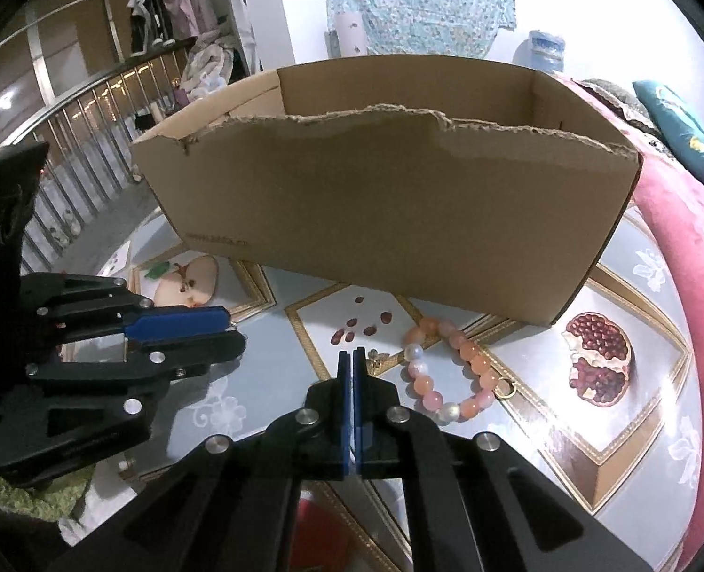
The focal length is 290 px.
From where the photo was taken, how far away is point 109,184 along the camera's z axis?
1.675 meters

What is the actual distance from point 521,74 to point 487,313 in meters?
0.240

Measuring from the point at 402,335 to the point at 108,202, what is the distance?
2667mm

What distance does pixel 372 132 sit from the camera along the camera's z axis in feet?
0.322

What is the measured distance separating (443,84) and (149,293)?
1.136 feet

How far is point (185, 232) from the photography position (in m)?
0.216

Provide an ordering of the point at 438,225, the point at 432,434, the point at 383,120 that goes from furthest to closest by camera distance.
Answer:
the point at 438,225
the point at 383,120
the point at 432,434

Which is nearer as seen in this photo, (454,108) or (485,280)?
(485,280)

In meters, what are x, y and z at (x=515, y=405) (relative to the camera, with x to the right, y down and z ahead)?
(0.083, 0.060, 0.121)

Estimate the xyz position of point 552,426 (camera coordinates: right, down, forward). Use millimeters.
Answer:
(102, 71, 108)

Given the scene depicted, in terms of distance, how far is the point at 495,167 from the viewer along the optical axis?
0.090m

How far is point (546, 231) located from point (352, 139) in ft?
0.292

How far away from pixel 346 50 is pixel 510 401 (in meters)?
2.249

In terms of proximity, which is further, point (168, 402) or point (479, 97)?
point (479, 97)

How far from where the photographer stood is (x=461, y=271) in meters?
0.139

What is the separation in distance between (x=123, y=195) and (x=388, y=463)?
2.597 meters

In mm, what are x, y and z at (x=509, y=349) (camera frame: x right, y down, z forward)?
(88, 35, 141)

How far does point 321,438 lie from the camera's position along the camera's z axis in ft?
0.246

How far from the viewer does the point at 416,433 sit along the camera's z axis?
0.236ft

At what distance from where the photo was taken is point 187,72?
1436 millimetres

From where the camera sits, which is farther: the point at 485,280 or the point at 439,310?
the point at 439,310

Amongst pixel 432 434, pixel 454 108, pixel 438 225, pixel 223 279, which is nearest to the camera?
pixel 432 434

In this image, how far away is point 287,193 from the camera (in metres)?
0.140
